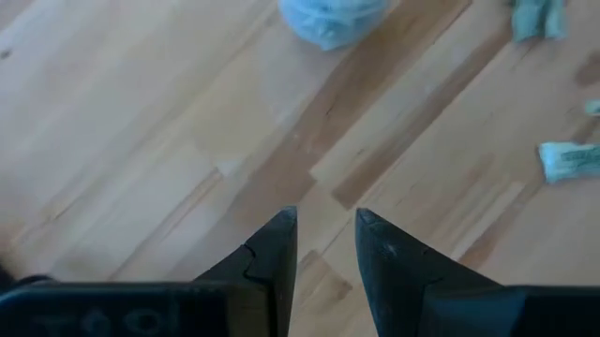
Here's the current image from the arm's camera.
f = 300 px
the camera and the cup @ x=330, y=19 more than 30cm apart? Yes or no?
no
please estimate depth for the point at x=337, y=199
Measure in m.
0.240m
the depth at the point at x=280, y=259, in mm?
70mm
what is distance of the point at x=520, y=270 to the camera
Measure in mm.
236mm
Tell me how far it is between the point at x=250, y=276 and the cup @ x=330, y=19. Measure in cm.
18.1cm
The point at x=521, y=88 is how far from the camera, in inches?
9.7in
